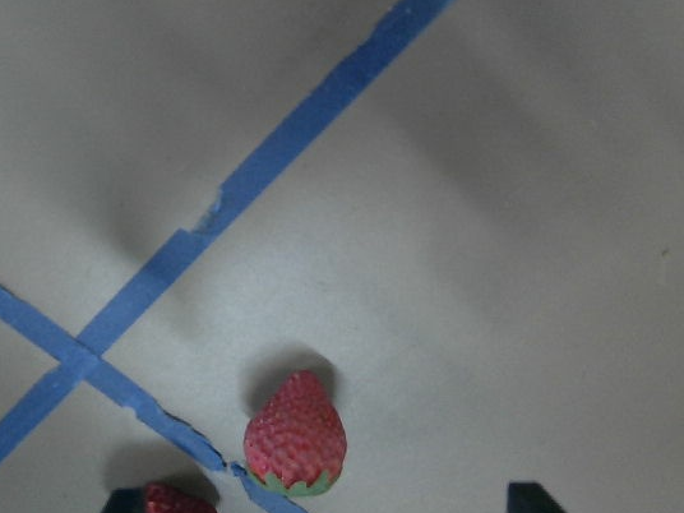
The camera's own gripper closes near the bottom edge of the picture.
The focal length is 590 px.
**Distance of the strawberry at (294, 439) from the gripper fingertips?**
2 cm.

